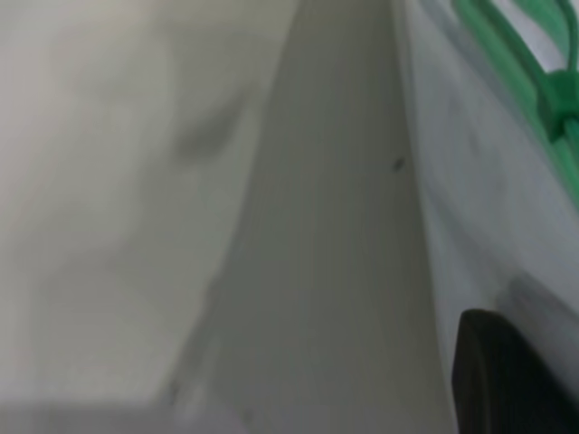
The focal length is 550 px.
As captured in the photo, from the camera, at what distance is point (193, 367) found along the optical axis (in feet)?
0.667

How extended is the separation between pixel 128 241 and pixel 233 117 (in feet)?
0.241

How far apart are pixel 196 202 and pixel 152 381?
7.1 centimetres

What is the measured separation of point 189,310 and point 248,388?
0.120 feet

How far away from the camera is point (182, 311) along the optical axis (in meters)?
0.207

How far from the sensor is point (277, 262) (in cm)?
22.9

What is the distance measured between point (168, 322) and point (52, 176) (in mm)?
69

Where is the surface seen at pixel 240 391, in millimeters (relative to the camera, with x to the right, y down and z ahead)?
(-21, 63, 208)

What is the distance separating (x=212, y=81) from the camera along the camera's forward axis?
0.815 ft

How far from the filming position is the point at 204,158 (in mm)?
233

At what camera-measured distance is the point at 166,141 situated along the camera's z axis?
23.0cm

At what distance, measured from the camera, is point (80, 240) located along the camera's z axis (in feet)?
0.671

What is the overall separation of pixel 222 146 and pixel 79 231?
0.068 meters

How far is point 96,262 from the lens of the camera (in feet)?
0.667

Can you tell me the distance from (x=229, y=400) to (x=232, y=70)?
14.5cm

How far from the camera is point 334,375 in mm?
224

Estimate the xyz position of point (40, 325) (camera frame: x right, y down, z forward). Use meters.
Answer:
(-0.087, 0.035, 0.191)

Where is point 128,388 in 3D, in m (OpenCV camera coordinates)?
(-0.057, 0.057, 0.193)
